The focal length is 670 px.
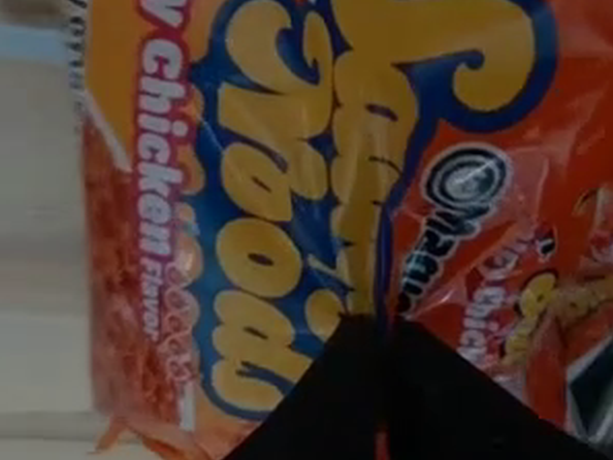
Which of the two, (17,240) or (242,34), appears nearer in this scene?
(242,34)

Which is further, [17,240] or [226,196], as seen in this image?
[17,240]

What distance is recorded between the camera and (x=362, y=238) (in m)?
0.107

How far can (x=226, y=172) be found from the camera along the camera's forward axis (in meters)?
0.111

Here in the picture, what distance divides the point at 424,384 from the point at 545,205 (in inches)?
1.82

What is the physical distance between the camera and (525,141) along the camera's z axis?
10.5cm

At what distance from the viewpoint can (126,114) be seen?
112 mm

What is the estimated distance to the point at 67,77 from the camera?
0.182 metres

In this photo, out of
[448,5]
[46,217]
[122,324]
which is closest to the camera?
[448,5]

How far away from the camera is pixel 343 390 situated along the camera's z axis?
0.077 metres

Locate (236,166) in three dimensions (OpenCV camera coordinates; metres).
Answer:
(-0.011, -0.010, 0.110)

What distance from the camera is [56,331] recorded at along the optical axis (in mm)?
215

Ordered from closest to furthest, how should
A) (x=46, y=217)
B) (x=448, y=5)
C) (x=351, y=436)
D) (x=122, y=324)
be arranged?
(x=351, y=436), (x=448, y=5), (x=122, y=324), (x=46, y=217)

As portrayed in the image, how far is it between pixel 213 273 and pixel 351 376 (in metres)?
0.043

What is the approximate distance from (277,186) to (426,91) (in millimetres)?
28

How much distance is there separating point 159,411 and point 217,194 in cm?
4.7

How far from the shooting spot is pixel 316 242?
0.361 ft

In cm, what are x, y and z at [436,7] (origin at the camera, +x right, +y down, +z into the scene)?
(2.0, -3.4, 10.1)

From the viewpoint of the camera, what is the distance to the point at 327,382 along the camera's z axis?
7.9 centimetres

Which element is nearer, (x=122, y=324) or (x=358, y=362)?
(x=358, y=362)

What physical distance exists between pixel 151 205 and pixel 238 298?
0.86 inches

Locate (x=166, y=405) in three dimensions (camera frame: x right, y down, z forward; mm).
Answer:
(-27, 34, 130)

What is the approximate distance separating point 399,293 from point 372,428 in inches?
1.64
